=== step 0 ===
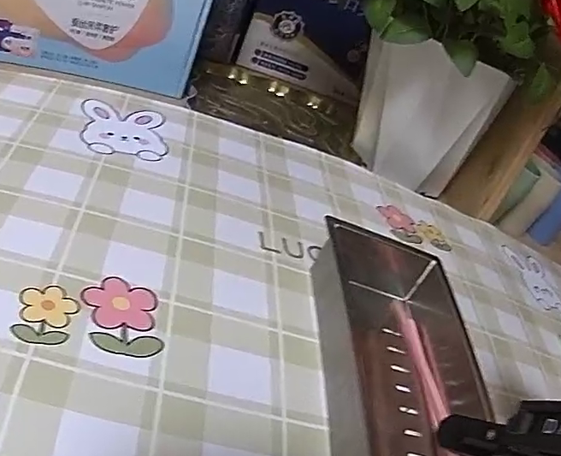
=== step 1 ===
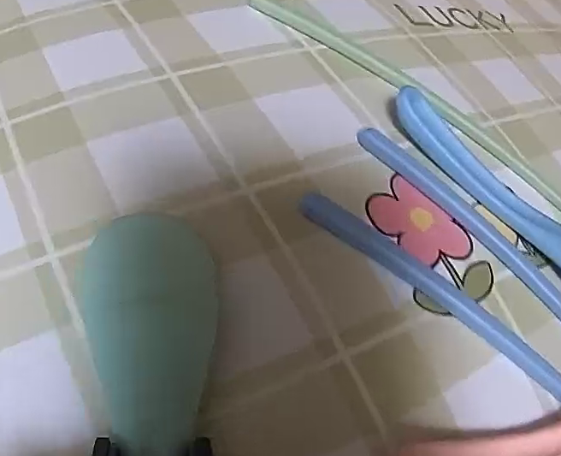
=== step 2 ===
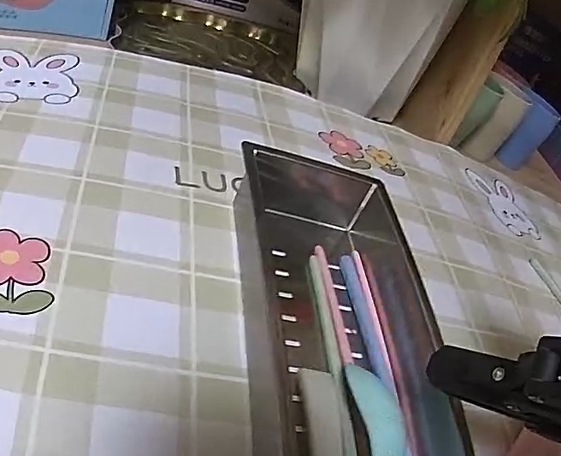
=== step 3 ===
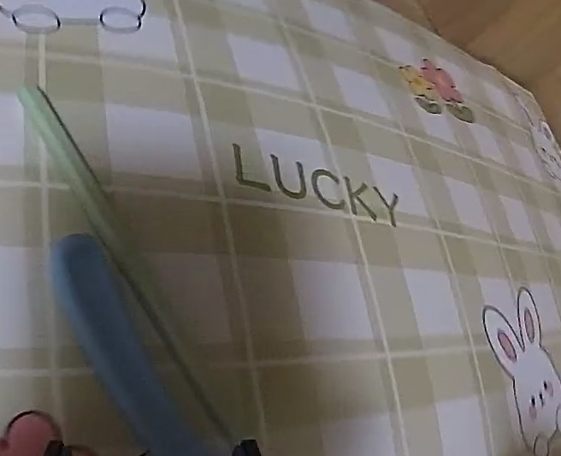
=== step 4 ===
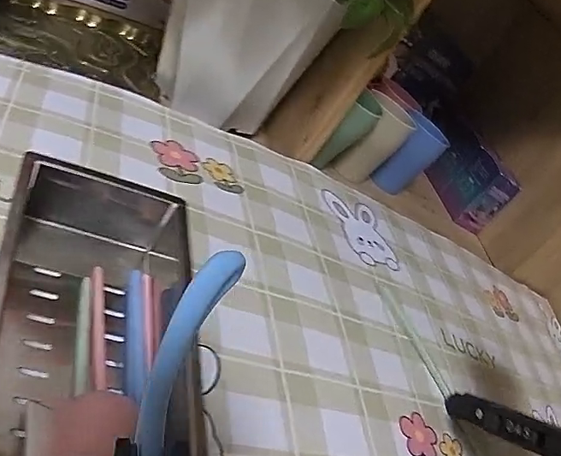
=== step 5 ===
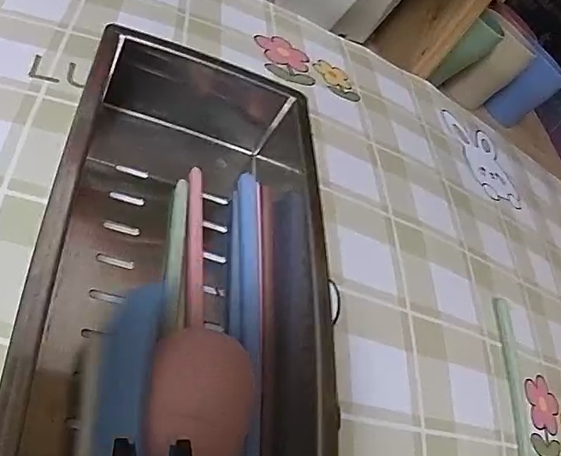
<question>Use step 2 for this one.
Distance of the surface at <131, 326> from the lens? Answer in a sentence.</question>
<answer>Looking through the camera, the surface at <131, 326> is about 9.0 inches away.</answer>
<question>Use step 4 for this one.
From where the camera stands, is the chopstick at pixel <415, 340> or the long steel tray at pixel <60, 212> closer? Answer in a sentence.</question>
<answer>The nearer to the camera, of the chopstick at pixel <415, 340> and the long steel tray at pixel <60, 212>, is the long steel tray.</answer>
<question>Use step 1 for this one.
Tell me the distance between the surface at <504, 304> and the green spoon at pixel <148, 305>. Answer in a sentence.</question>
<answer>Between the surface at <504, 304> and the green spoon at pixel <148, 305>, the distance is 4.7 inches.</answer>
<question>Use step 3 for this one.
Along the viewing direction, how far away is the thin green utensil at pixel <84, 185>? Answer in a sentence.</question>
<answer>The camera's distance to the thin green utensil at pixel <84, 185> comes out to 6.4 inches.</answer>
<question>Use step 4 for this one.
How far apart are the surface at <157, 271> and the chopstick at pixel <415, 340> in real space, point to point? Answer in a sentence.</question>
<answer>The straight-line distance between the surface at <157, 271> and the chopstick at pixel <415, 340> is 9.6 inches.</answer>
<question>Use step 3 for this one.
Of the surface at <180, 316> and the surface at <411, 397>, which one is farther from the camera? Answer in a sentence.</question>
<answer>Out of the surface at <411, 397> and the surface at <180, 316>, the one further from the camera is the surface at <411, 397>.</answer>
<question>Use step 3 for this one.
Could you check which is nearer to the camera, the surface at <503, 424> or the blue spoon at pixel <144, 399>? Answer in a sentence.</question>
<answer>Of the surface at <503, 424> and the blue spoon at pixel <144, 399>, the lower depth value goes to the blue spoon at pixel <144, 399>.</answer>
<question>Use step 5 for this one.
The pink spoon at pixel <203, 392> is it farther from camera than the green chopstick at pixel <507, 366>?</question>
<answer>Nope</answer>
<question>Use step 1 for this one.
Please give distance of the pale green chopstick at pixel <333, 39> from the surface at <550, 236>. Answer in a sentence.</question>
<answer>The segment joining the pale green chopstick at pixel <333, 39> and the surface at <550, 236> has a length of 4.8 inches.</answer>
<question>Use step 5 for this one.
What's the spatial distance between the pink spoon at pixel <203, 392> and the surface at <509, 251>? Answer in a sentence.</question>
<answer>The pink spoon at pixel <203, 392> and the surface at <509, 251> are 11.6 inches apart.</answer>
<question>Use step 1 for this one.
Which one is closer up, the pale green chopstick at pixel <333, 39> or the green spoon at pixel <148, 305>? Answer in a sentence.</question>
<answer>Checking the pale green chopstick at pixel <333, 39> against the green spoon at pixel <148, 305>, the one with less depth is the green spoon.</answer>
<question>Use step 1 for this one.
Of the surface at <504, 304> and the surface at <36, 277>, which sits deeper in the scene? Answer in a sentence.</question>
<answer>Between the surface at <504, 304> and the surface at <36, 277>, the one lying at greater depth is the surface at <504, 304>.</answer>
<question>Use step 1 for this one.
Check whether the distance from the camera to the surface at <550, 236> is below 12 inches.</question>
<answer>Yep</answer>
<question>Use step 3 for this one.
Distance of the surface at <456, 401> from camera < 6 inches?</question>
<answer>Nope</answer>
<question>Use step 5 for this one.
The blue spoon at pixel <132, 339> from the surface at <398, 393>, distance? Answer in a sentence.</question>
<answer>Between the blue spoon at pixel <132, 339> and the surface at <398, 393>, the distance is 5.3 inches.</answer>
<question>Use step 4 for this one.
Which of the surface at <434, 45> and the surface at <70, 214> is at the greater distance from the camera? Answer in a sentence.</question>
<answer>Comparing the surface at <434, 45> with the surface at <70, 214>, the object at greater depth is the surface at <434, 45>.</answer>
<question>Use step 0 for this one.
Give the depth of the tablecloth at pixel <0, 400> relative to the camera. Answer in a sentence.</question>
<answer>The tablecloth at pixel <0, 400> has a depth from the camera of 7.6 inches.</answer>
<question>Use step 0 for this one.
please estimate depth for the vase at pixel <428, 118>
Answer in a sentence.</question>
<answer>The vase at pixel <428, 118> appears at a camera distance of 21.1 inches.</answer>
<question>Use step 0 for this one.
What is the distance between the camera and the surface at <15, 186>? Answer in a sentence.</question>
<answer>From where the picture was taken, the surface at <15, 186> is about 12.2 inches away.</answer>
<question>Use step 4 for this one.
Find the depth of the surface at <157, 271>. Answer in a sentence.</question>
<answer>The distance between the lens and the surface at <157, 271> is 11.2 inches.</answer>
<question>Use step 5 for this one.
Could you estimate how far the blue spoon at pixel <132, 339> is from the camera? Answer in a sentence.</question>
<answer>The estimated depth of the blue spoon at pixel <132, 339> from the camera is 5.5 inches.</answer>
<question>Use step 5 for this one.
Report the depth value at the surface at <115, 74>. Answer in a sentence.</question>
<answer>By my estimate, the surface at <115, 74> is 8.8 inches from the camera.</answer>
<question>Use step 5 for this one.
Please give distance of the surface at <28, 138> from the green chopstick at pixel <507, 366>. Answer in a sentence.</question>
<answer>The Euclidean distance from the surface at <28, 138> to the green chopstick at pixel <507, 366> measures 11.0 inches.</answer>
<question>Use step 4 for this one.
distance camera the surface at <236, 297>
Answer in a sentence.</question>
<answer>The camera's distance to the surface at <236, 297> comes out to 13.1 inches.</answer>
